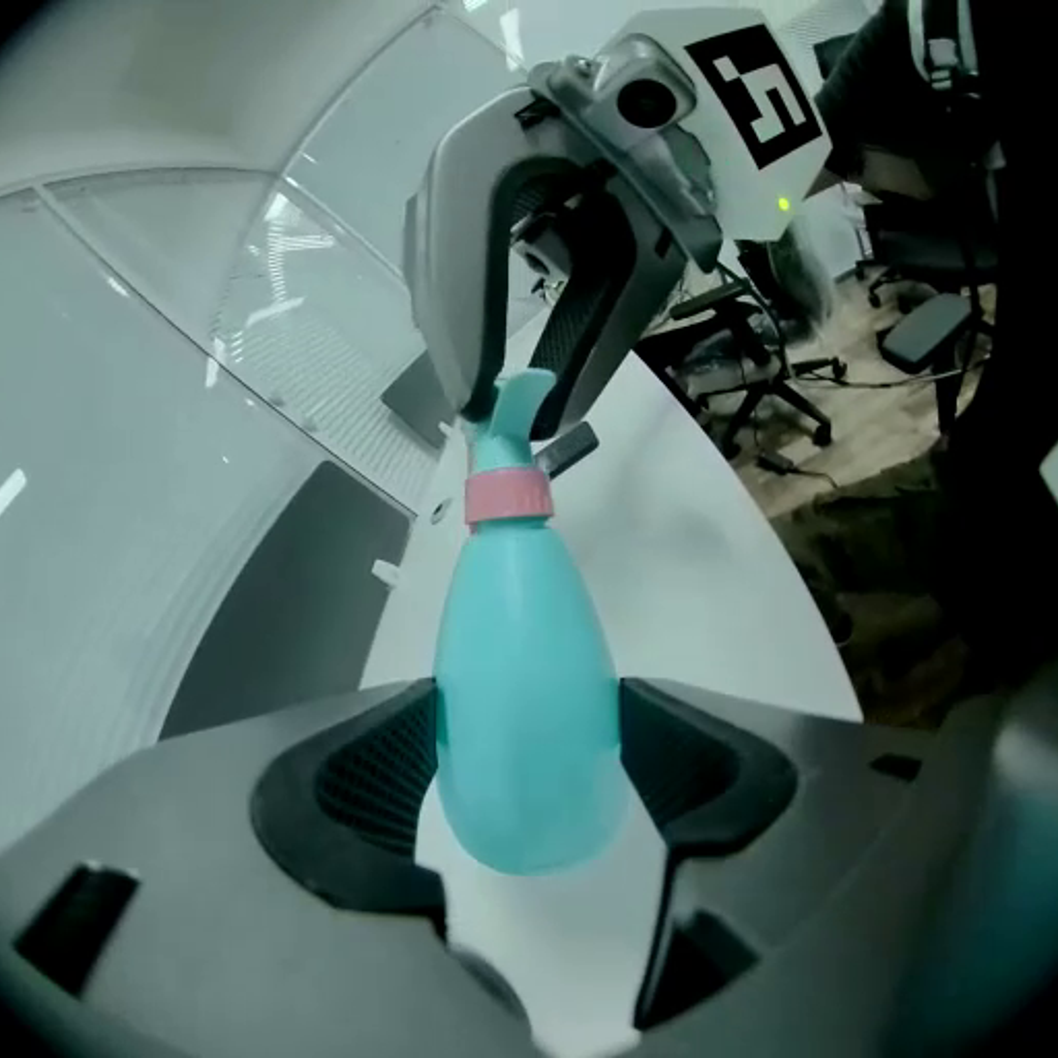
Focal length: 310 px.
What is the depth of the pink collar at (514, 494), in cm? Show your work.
True size ≈ 2.4 cm
Edge pixels: (465, 504), (550, 487)
Apparent size = √((550 − 465)² + (504 − 487)²) = 87 px
Distance from the camera = focal length × true size / apparent size = 310 × 2.4 / 87 = 8.6 cm
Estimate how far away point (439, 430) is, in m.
0.959
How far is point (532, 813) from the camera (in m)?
0.070
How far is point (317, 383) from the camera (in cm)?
66.1
